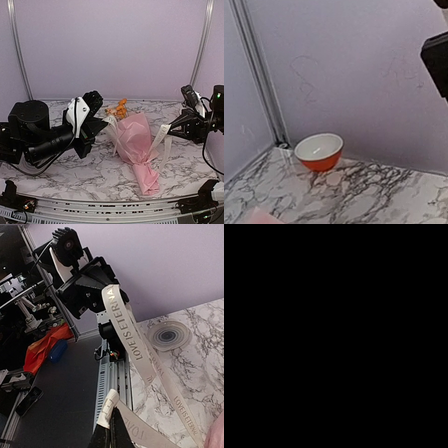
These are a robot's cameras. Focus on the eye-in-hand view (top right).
depth from camera for point x=314, y=126
Round it. Write numbers in words. -> Ninety-five centimetres.
I need to know: is point x=432, y=84 nearer the camera than point x=250, y=143 is? (Y/N) -> Y.
I'd like the distance from the camera to point x=329, y=2. Round it. Write numbers in words. -> Seventy-four centimetres.
how far away is point x=308, y=171 from the camera in this shot
Round it. Write numbers in words. -> Eighty-two centimetres.
distance camera point x=266, y=184
Round it. Write numbers in words. -> Eighty-one centimetres.
What's the depth to point x=273, y=159? Round it. Write numbers in words. -> Ninety centimetres.
